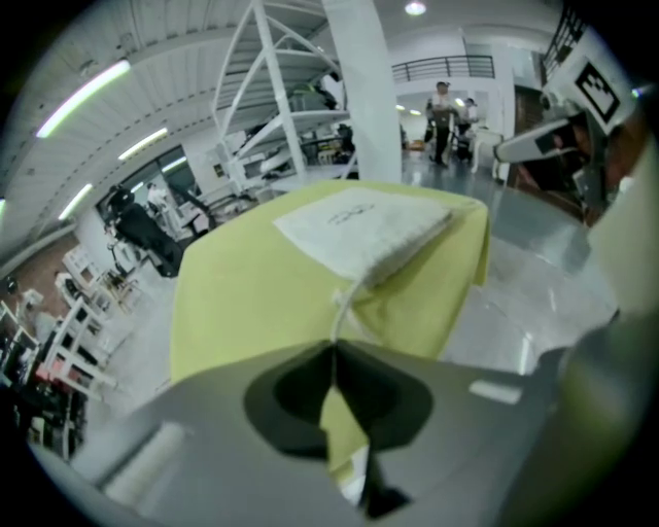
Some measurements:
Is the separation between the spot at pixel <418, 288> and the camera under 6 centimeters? No.
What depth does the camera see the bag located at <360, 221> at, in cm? 24.3 centimeters or so.
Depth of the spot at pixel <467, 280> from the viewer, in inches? Maybe 5.6 inches.
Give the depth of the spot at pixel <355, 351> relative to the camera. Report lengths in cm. That's 8.6 centimeters.
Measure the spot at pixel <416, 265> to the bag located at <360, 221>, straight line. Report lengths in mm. The distance is about 113 millimeters.
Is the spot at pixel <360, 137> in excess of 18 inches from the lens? Yes.
